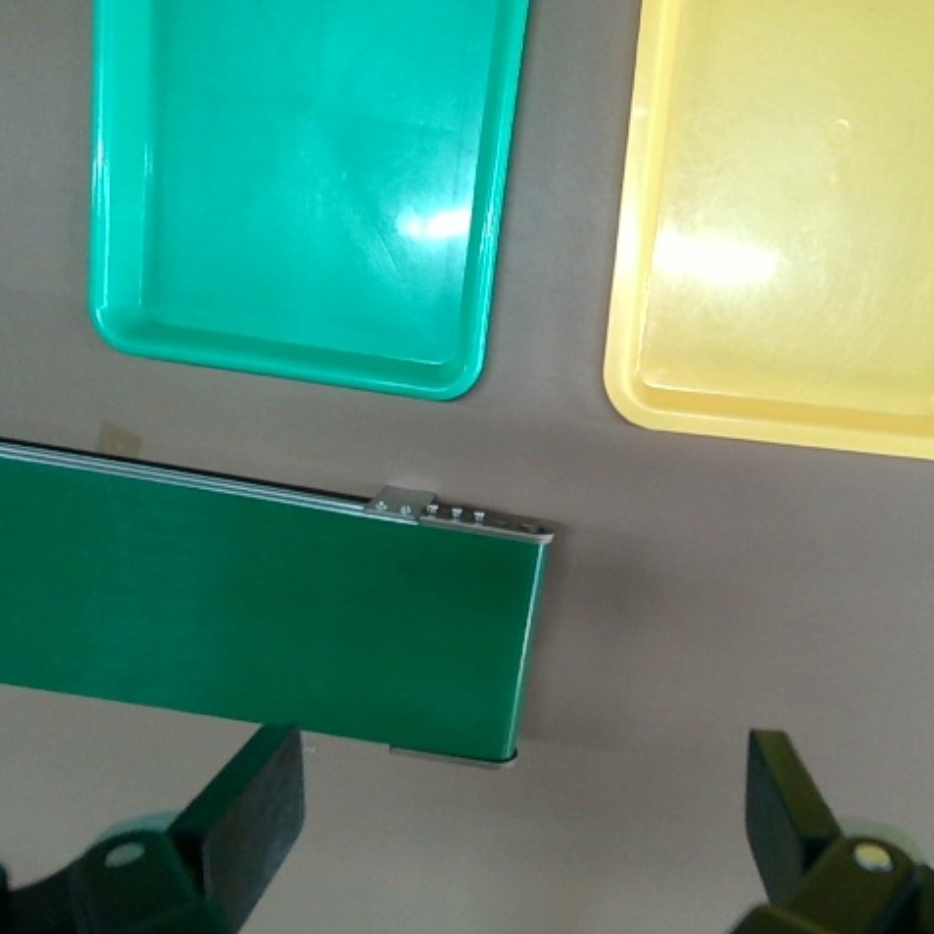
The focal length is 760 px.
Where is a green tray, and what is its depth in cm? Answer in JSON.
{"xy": [300, 157], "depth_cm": 48.1}
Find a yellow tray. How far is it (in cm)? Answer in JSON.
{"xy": [844, 165], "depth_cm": 47.8}
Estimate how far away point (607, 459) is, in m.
0.519
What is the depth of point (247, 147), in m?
0.480
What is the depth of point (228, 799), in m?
0.120
